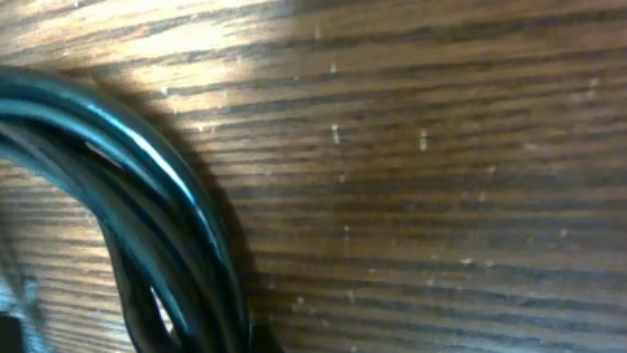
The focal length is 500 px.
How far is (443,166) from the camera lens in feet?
0.24

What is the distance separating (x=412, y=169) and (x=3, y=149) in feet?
0.26

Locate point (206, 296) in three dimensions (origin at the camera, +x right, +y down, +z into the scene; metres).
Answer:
(-0.018, 0.021, 0.085)

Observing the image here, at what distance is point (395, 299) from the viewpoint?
86 mm

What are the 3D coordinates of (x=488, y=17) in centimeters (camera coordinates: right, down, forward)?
(2.1, -2.0, 6.6)

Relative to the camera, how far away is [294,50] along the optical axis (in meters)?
0.08

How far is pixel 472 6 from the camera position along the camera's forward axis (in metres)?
0.07

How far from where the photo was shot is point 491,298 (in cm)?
8.0

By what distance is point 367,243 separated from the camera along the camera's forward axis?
84 millimetres

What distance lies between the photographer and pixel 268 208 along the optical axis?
8.8cm

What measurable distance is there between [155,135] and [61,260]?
0.180 feet

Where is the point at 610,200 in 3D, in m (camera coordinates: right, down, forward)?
(0.037, 0.003, 0.069)

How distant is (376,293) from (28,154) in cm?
6.9

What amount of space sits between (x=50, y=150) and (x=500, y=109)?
0.242 feet

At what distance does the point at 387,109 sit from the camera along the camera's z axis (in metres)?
0.07

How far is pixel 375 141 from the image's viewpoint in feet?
0.25

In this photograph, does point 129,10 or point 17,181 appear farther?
point 17,181

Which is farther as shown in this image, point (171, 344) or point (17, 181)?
point (17, 181)

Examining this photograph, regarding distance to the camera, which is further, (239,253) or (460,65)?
(239,253)

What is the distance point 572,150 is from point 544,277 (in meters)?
0.02

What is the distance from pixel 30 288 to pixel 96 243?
3.6 centimetres
